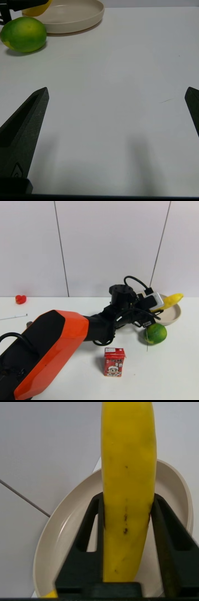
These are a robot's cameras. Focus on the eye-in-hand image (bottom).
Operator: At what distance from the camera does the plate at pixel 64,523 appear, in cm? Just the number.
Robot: 28.7
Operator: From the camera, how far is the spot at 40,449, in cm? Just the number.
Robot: 28.3
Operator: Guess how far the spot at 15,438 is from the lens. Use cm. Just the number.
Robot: 25.4
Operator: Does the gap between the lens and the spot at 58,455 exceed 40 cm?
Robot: No.
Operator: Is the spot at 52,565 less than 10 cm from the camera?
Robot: No.
